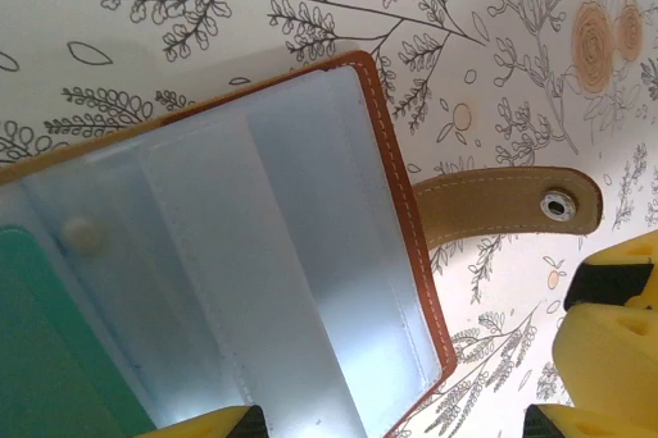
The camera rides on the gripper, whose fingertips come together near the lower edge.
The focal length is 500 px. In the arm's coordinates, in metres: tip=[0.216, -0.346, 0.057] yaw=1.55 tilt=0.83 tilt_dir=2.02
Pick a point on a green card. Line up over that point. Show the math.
Green card: at (28, 347)
Where the gripper would land: (301, 384)
Offset right in the picture ≈ -0.051 m
Offset up in the picture ≈ 0.021 m
Picture right, in the arm's axes = (cos(yaw), sin(yaw)) = (cos(1.55), sin(1.55)) = (0.021, 1.000)
Picture up, in the arm's axes = (-sin(yaw), cos(yaw)) = (-1.000, 0.021)
Move = offset right × picture right + offset up × picture up = -0.051 × (0.021, 1.000) + 0.021 × (-1.000, 0.021) = (-0.022, -0.051) m
Target = tip + move = (0.216, -0.346) + (-0.022, -0.051) = (0.194, -0.397) m
Length of the move = √((-0.022)² + (-0.051)²) = 0.056 m
Lined up before the move (within 0.02 m)? 0.056 ≥ 0.02, so no
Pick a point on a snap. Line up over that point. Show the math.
Snap: at (558, 205)
Where the gripper would land: (301, 384)
Offset right in the picture ≈ 0.062 m
Offset up in the picture ≈ 0.039 m
Picture right, in the arm's axes = (cos(yaw), sin(yaw)) = (cos(1.55), sin(1.55)) = (0.021, 1.000)
Picture up, in the arm's axes = (-sin(yaw), cos(yaw)) = (-1.000, 0.021)
Move = offset right × picture right + offset up × picture up = 0.062 × (0.021, 1.000) + 0.039 × (-1.000, 0.021) = (-0.038, 0.063) m
Target = tip + move = (0.216, -0.346) + (-0.038, 0.063) = (0.178, -0.283) m
Length of the move = √((-0.038)² + 0.063²) = 0.074 m
Lined up before the move (within 0.02 m)? 0.074 ≥ 0.02, so no
